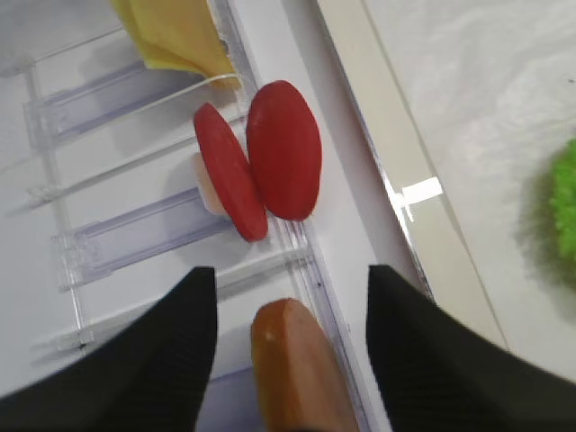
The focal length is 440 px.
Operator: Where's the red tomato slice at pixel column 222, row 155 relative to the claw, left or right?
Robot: It's left for the red tomato slice at pixel column 222, row 155.
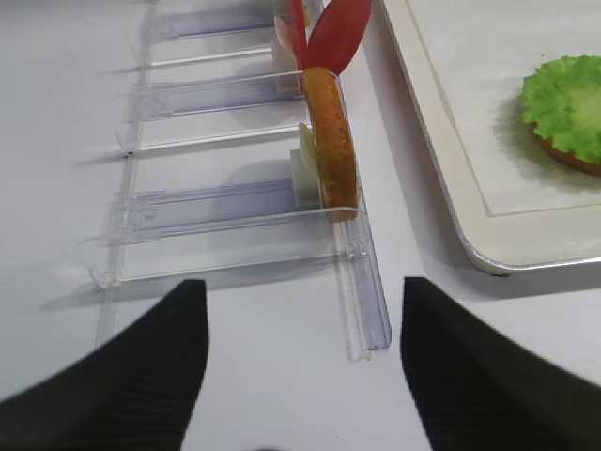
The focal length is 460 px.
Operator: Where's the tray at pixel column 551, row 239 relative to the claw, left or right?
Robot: It's right for the tray at pixel column 551, row 239.
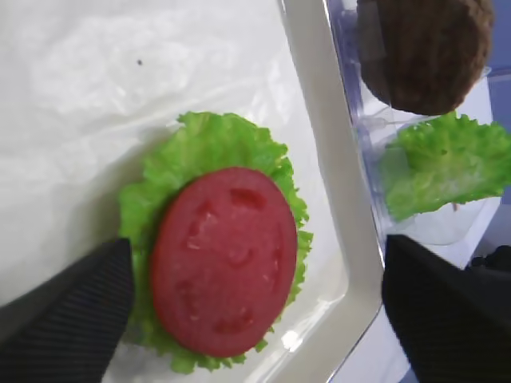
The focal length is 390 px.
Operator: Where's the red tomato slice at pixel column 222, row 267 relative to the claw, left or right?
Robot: It's left for the red tomato slice at pixel column 222, row 267.
